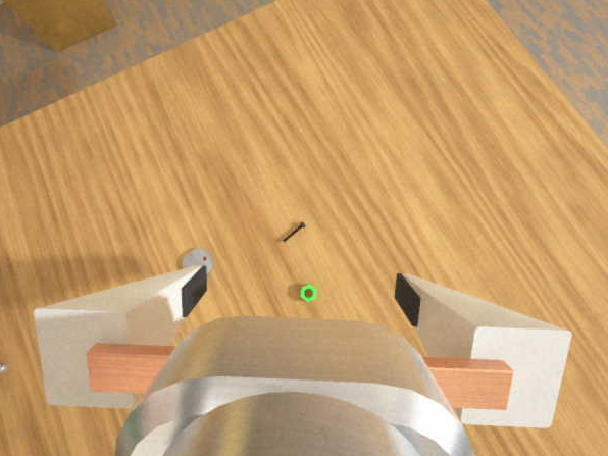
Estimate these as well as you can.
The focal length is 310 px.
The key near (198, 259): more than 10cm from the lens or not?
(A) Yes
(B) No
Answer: A
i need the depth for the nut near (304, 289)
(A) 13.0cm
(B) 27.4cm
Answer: B
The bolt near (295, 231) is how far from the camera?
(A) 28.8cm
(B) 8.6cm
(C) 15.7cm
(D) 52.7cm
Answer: A
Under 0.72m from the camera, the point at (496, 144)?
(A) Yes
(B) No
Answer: A
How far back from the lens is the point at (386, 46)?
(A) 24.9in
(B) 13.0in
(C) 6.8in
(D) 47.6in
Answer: B
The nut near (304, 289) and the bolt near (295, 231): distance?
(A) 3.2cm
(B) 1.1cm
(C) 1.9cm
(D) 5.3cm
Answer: D
